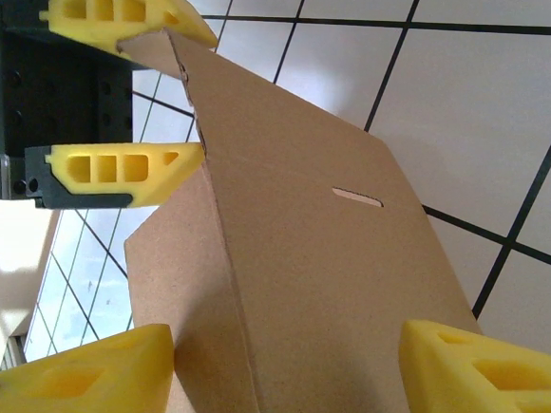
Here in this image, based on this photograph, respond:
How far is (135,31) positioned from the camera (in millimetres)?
144

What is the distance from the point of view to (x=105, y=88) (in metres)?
0.195

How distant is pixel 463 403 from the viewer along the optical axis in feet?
0.205

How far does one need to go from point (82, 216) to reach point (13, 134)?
1.447 feet

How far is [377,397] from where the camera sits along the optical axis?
94mm

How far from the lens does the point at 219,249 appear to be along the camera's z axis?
0.287 feet

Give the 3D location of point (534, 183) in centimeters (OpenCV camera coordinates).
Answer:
(12.1, -1.1, 17.3)

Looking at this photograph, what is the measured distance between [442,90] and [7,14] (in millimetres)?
209

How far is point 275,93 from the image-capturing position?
0.152m

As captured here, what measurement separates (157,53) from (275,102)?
6.1 centimetres

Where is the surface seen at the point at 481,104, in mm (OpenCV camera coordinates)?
(107, -53, 192)

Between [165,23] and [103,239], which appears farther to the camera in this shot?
[103,239]

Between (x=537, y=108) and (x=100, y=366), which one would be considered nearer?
(x=100, y=366)

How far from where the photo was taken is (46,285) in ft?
2.078

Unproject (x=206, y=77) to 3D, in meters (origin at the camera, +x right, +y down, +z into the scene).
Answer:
(-0.023, -0.044, 0.126)

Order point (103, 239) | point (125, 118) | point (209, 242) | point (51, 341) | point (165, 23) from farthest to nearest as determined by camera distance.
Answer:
point (51, 341)
point (103, 239)
point (125, 118)
point (165, 23)
point (209, 242)

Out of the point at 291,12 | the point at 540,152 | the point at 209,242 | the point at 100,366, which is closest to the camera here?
the point at 100,366

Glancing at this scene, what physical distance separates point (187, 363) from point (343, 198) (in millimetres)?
81

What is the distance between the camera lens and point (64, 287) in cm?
57.2

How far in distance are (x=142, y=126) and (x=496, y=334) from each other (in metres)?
0.416

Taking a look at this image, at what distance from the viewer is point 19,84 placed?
0.156 m

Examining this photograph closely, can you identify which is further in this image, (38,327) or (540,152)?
(38,327)

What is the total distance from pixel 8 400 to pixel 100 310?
46.4cm
